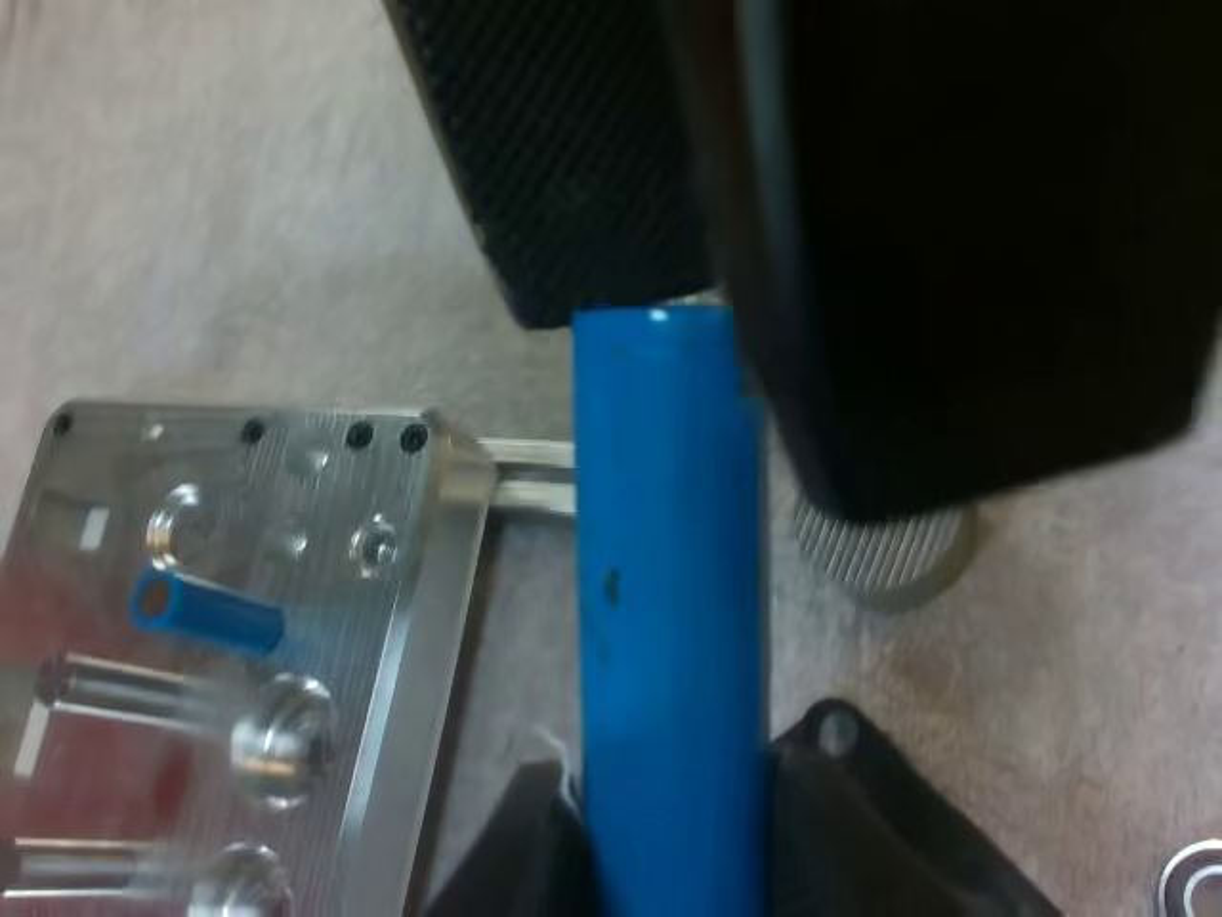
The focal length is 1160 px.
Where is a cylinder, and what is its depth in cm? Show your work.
Position in the image: (669, 631)
Edges: (582, 614), (767, 610)
Apparent size = sqrt((767 - 582)**2 + (614 - 610)**2) = 185 px
Physical size ~ 1.4 cm
Distance = focal length * physical size / apparent size = 1160 * 1.4 / 185 = 8.8 cm
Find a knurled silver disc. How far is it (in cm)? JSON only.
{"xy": [881, 554], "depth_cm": 32.6}
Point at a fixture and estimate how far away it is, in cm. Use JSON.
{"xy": [289, 574], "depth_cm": 37.1}
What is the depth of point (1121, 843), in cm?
30.4
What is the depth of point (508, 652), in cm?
39.3
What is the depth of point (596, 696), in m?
0.09
